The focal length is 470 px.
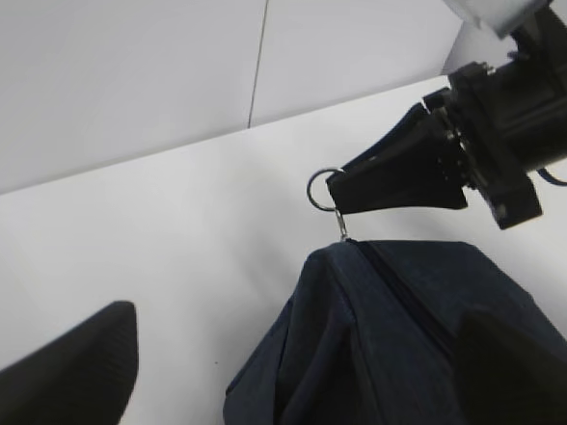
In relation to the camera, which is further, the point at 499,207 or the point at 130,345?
the point at 499,207

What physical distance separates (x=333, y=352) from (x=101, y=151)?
1.262 ft

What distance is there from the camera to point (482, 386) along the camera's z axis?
105 mm

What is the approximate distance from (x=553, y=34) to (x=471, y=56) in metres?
0.659

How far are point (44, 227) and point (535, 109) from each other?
0.403 meters

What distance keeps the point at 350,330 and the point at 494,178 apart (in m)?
0.098

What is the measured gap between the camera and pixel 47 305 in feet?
1.257

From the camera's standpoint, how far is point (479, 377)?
10.6 centimetres

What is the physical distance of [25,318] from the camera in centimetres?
37.3

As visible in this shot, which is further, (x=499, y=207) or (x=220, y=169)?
(x=220, y=169)

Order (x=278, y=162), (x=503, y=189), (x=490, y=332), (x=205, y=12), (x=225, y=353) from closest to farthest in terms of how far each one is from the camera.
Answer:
1. (x=490, y=332)
2. (x=503, y=189)
3. (x=225, y=353)
4. (x=205, y=12)
5. (x=278, y=162)

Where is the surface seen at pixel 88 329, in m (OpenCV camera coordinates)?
(-0.040, 0.024, 0.099)

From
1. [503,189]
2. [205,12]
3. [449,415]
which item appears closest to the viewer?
[449,415]

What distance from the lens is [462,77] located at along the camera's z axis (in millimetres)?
247

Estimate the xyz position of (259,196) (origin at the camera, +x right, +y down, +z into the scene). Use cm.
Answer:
(-2.6, -1.8, 52.1)

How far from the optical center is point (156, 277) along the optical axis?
42.1 centimetres

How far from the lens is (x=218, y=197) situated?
50.9 centimetres

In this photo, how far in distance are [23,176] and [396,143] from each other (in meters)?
0.373

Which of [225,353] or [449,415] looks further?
[225,353]

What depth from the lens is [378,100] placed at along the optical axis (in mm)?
727

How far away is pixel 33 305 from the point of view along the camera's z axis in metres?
0.381

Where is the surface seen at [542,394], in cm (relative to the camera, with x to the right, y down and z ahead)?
(4.5, 3.2, 8.3)

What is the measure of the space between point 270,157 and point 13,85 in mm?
276
